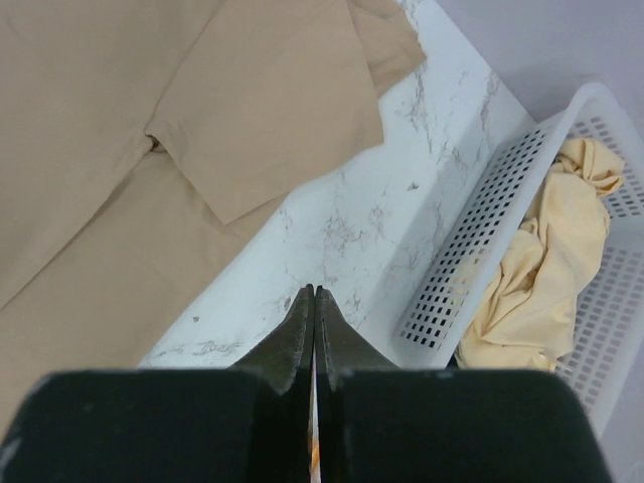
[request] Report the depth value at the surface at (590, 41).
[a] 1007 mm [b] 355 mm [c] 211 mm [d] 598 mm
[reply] [b] 355 mm
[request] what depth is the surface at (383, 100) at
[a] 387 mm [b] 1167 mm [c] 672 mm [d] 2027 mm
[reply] [a] 387 mm
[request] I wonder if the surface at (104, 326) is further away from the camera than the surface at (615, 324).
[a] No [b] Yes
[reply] [a] No
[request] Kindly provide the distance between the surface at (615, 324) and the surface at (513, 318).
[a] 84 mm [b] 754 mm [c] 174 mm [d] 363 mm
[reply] [c] 174 mm
